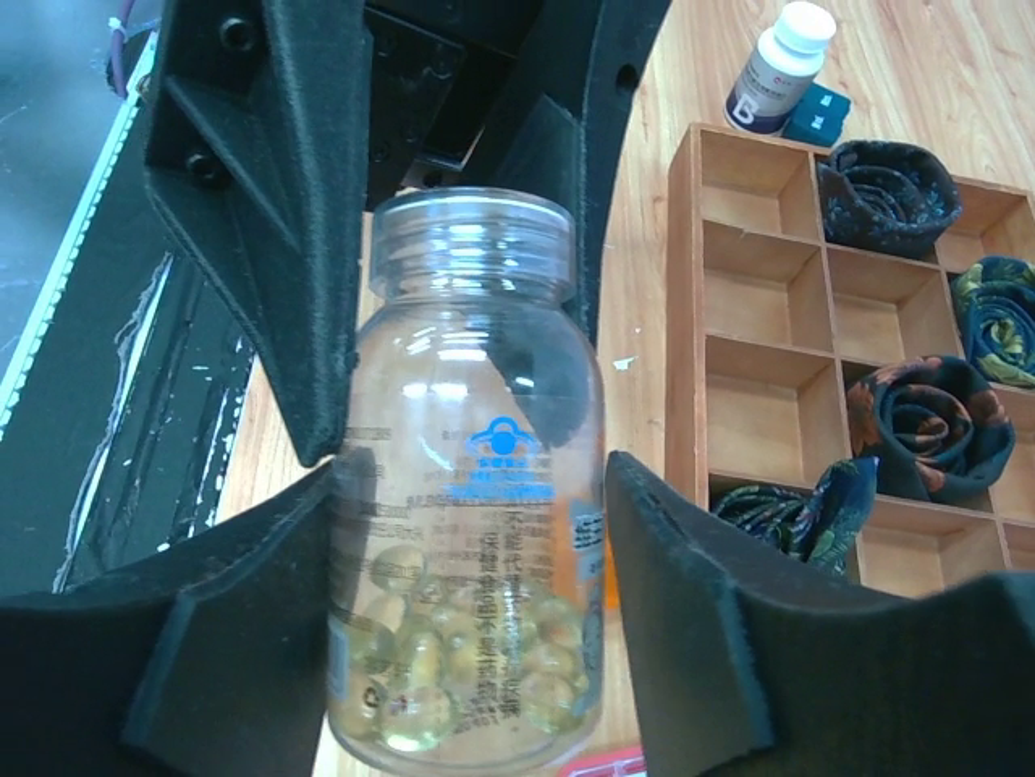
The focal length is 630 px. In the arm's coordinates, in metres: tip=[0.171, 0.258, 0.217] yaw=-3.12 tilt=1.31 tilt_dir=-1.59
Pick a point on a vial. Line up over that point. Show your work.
Vial: at (469, 526)
Going straight down, the gripper lands at: (485, 467)
Gap right in the picture: about -0.008 m
Gap up in the picture: about -0.025 m
Picture right, in the arm's axes = (cos(yaw), sin(yaw)) = (cos(-3.12), sin(-3.12)) = (-1.000, -0.022)
Picture up, in the arm's axes = (-sin(yaw), cos(yaw)) = (0.022, -1.000)
Move = gap right * picture right + gap up * picture up = -0.008 * (-1.000, -0.022) + (-0.025) * (0.022, -1.000) = (0.007, 0.025) m
New position = tip + move = (0.171, 0.258) + (0.007, 0.025) = (0.178, 0.283) m
Length of the move = sqrt(0.007^2 + 0.025^2) = 0.026 m
Lined up already (within 0.02 m)? 0.026 >= 0.02, so no
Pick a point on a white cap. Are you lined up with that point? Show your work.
White cap: at (806, 28)
Going straight down, the gripper lands at: (485, 467)
Gap right in the picture: about 0.233 m
Gap up in the picture: about 0.366 m
Picture right, in the arm's axes = (cos(yaw), sin(yaw)) = (cos(-3.12), sin(-3.12)) = (-1.000, -0.022)
Picture up, in the arm's axes = (-sin(yaw), cos(yaw)) = (0.022, -1.000)
Move = gap right * picture right + gap up * picture up = 0.233 * (-1.000, -0.022) + 0.366 * (0.022, -1.000) = (-0.225, -0.371) m
New position = tip + move = (0.171, 0.258) + (-0.225, -0.371) = (-0.054, -0.113) m
Length of the move = sqrt((-0.225)^2 + (-0.371)^2) = 0.434 m
Lined up (within 0.02 m)? 0.434 >= 0.02, so no
